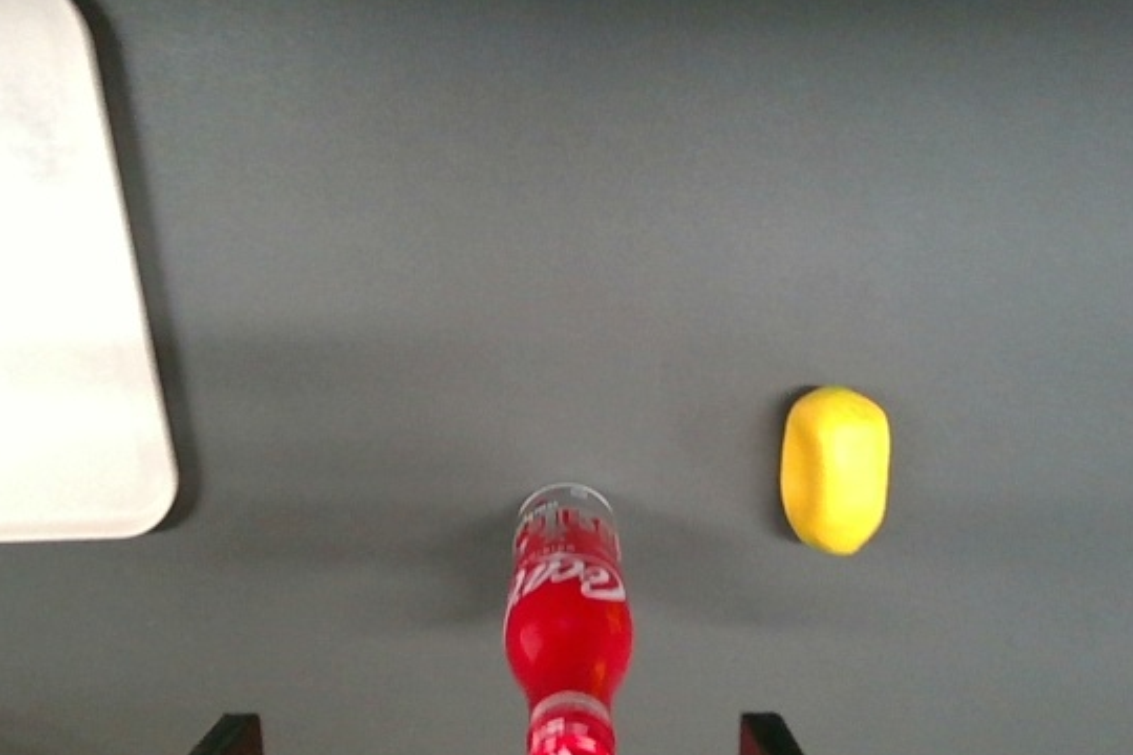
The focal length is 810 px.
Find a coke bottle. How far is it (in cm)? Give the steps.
Pixel: (569, 642)
Opposite edges: (504, 644), (632, 644)
Apparent size = 632 - 504 = 128 px
True size ≈ 4.8 cm
Depth = focal length × true size / apparent size = 810 × 4.8 / 128 = 30.4 cm
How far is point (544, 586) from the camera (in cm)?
31.5
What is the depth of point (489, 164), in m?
0.365
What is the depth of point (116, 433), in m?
0.406
